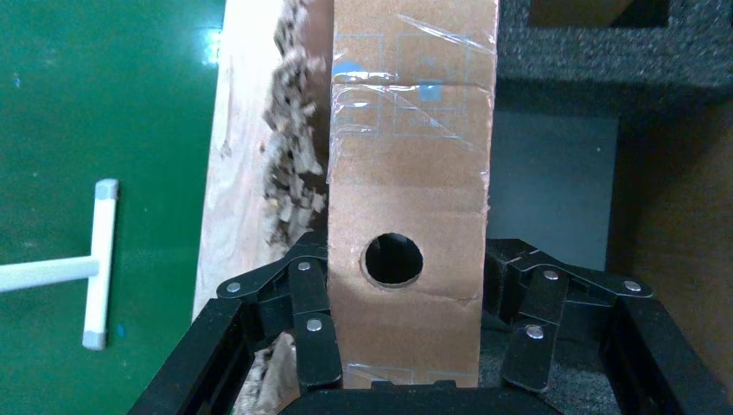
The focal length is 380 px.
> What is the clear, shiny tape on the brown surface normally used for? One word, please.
Sealing
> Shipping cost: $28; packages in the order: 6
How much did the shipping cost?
$28
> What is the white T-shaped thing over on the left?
Probably a leg or stand base
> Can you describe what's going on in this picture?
A black two-fingered gripper is positioned around a worn brown piece of cardboard with a round hole in it. To the left are a torn, ragged edge and a green floor with a white T-shaped piece on it. To the right are dark grey foam and a flat grey panel.
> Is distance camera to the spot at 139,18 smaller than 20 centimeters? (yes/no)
No
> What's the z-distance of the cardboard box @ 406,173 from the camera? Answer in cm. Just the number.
12.7
